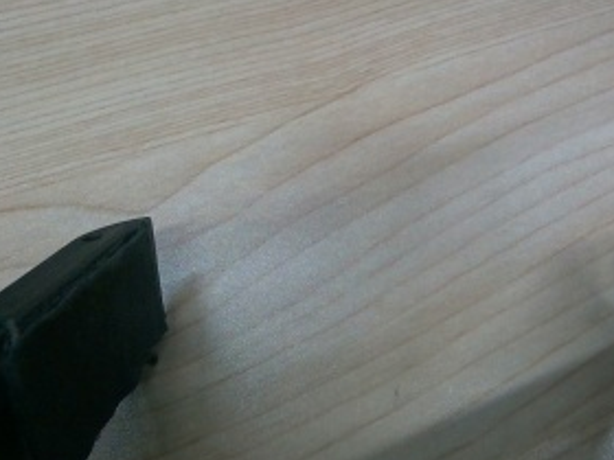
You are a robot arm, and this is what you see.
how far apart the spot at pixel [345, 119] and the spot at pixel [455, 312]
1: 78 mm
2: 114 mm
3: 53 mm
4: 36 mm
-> 3: 53 mm
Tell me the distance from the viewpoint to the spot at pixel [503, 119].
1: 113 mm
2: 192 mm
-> 1: 113 mm
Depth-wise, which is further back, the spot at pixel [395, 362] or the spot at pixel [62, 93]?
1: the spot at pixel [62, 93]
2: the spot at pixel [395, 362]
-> 1: the spot at pixel [62, 93]
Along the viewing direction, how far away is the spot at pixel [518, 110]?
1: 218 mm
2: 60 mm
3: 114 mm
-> 3: 114 mm
